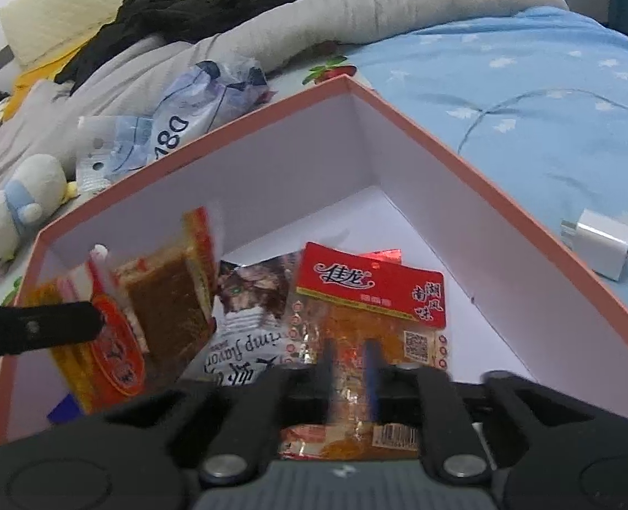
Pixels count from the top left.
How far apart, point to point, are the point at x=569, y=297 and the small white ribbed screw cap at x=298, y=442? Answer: I can't tell, because I don't see any small white ribbed screw cap.
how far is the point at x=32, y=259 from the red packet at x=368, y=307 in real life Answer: The distance of the red packet at x=368, y=307 from the point at x=32, y=259 is about 27.7cm.
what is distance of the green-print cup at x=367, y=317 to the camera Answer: I can't see the green-print cup here.
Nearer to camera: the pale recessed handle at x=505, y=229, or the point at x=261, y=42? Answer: I can't tell, because I don't see any pale recessed handle.
